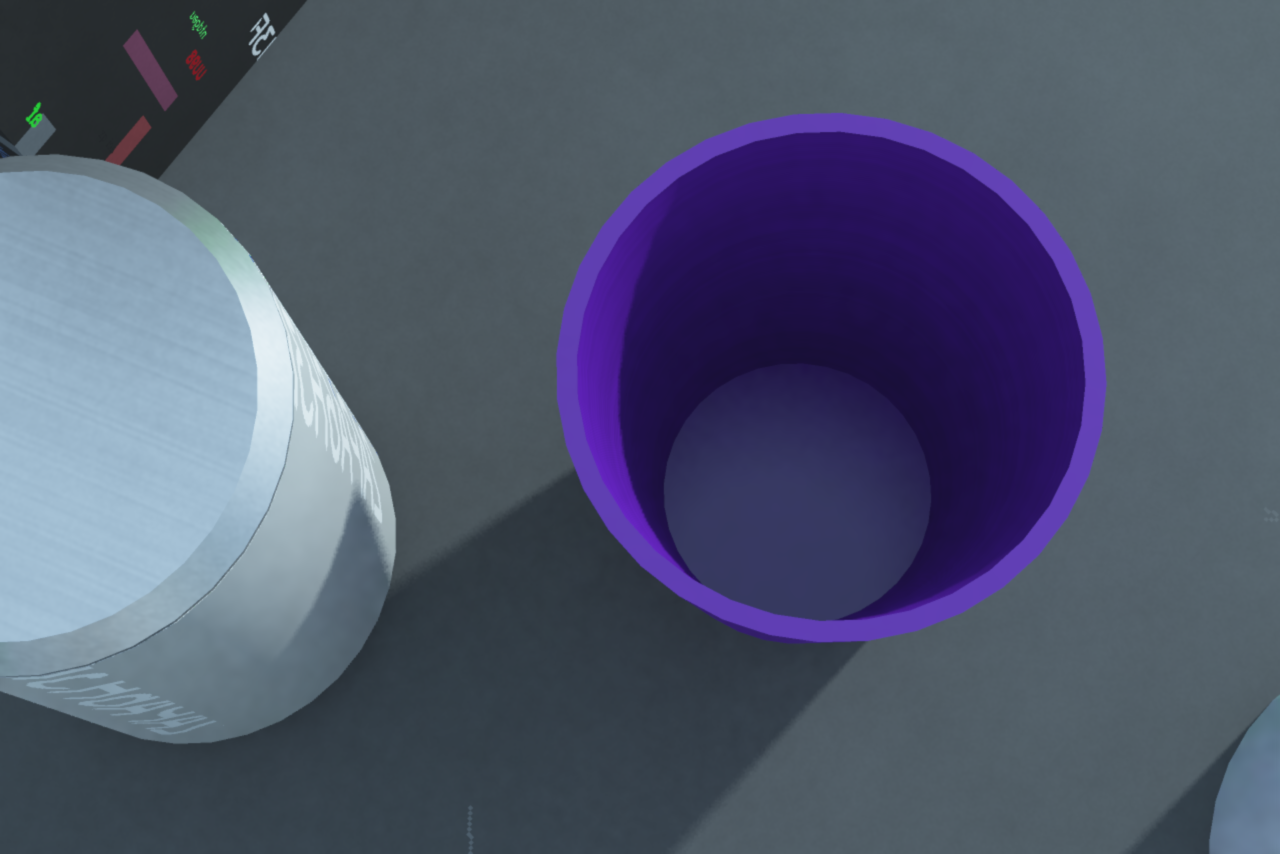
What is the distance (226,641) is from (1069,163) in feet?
0.637

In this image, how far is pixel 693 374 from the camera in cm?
36.5

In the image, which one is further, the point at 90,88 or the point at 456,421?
the point at 456,421

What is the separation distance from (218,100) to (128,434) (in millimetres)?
144

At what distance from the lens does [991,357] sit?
329 mm

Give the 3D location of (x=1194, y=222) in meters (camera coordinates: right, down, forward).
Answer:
(0.108, -0.040, 0.390)

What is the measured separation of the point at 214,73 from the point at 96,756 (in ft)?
0.432

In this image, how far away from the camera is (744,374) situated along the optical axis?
38.0cm

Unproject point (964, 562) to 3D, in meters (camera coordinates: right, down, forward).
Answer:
(0.051, 0.021, 0.316)

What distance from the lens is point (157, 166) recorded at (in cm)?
39.2

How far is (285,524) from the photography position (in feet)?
0.927

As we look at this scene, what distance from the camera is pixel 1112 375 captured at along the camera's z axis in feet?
1.255

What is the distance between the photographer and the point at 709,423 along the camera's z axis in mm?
378

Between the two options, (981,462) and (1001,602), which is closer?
(981,462)

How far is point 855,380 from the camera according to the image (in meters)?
0.379

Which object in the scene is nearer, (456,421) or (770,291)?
(770,291)

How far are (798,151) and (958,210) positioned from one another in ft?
0.087

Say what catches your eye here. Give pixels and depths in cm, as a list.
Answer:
- cup (830, 378): 37.9 cm
